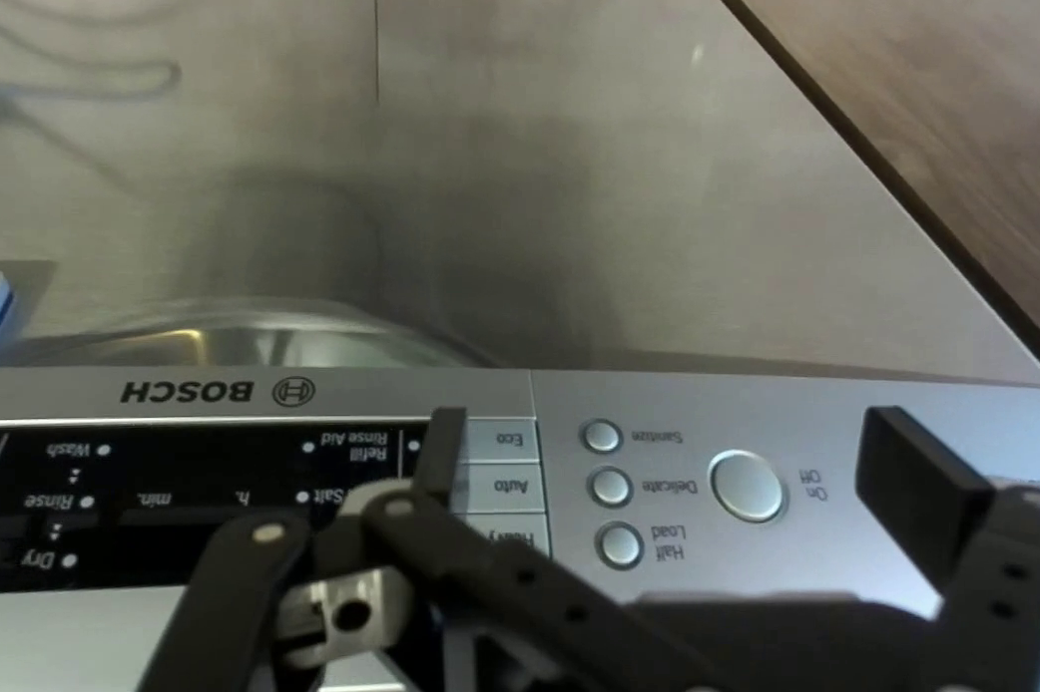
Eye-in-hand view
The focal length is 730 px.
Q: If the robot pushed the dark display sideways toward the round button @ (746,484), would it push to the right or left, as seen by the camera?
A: right
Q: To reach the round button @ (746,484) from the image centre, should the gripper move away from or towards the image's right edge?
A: towards
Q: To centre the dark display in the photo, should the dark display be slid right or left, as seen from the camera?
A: right
